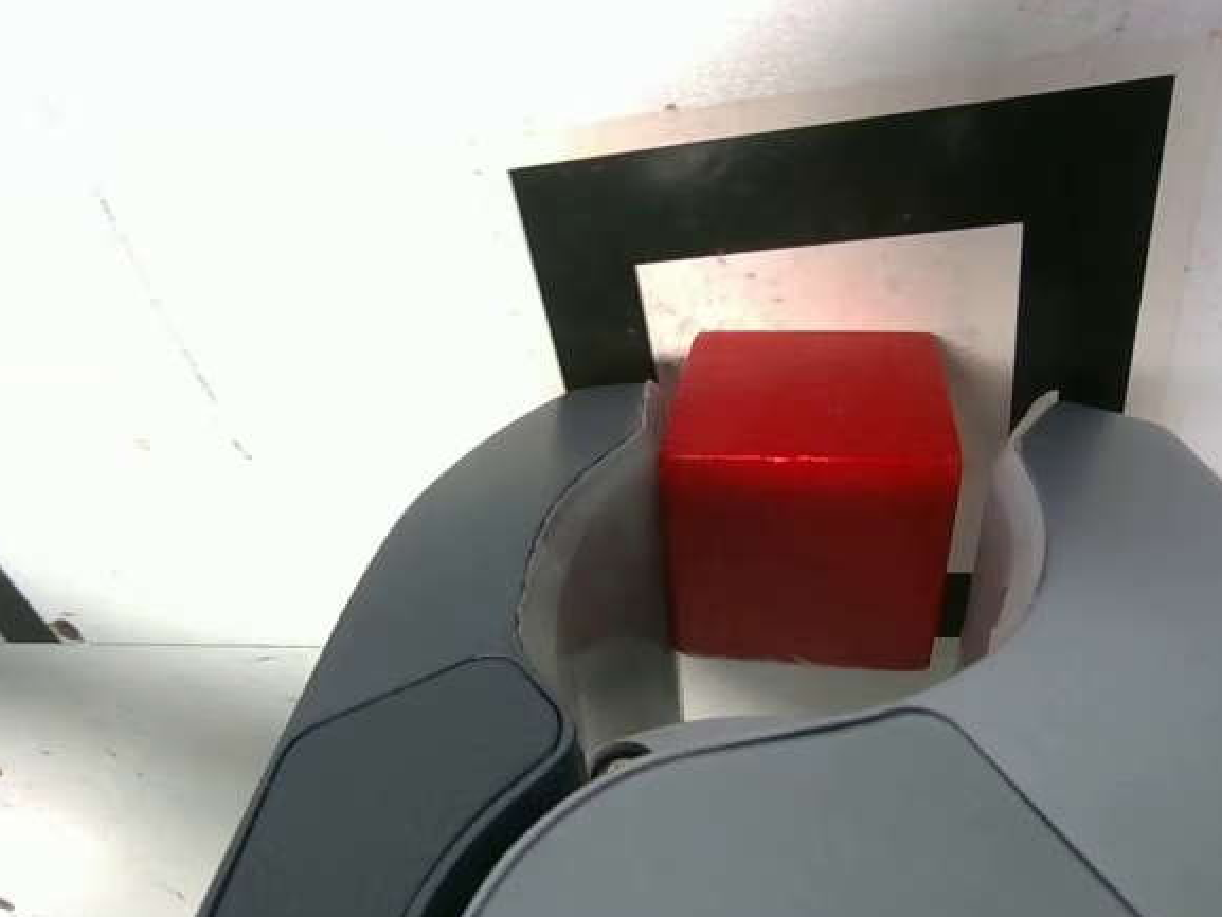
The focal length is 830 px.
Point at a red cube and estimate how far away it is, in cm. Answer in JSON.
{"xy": [812, 445], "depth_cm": 11.0}
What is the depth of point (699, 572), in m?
0.118
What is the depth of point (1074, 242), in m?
0.126
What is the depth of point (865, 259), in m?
0.133
